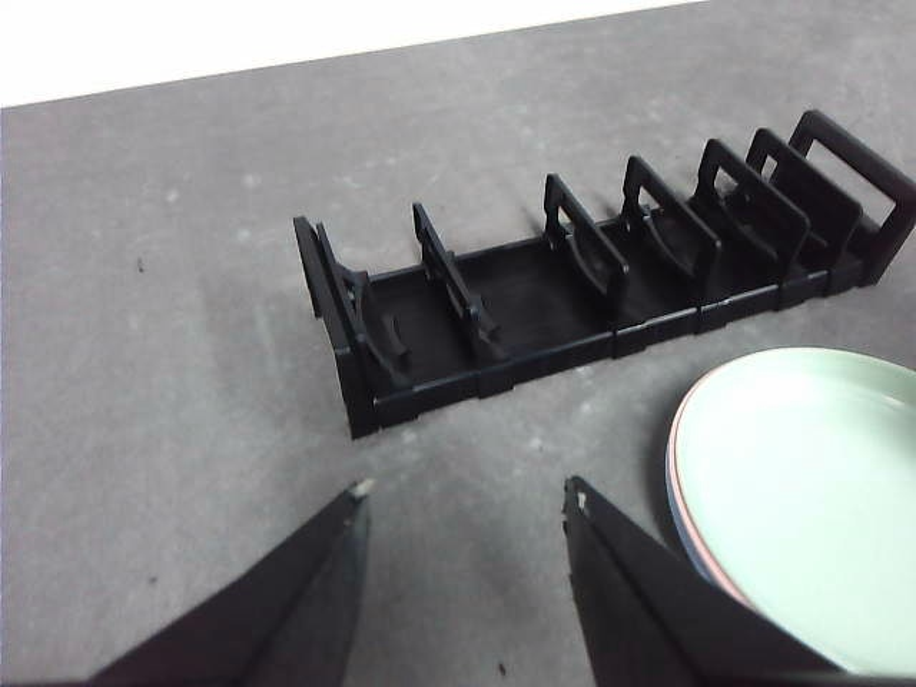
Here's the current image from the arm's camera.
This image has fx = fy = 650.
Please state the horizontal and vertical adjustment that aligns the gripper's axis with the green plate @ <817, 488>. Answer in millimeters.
The gripper should go 197 millimeters to the right and 135 millimeters down.
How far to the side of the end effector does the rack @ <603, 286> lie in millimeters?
Maybe 87 millimeters to the right.
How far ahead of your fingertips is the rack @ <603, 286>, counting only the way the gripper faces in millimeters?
304 millimeters more.
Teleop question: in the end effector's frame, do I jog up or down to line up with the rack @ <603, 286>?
In the gripper's frame, pointing straight at the rack @ <603, 286> requires the gripper to move down.
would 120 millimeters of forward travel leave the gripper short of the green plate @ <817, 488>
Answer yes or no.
Yes.
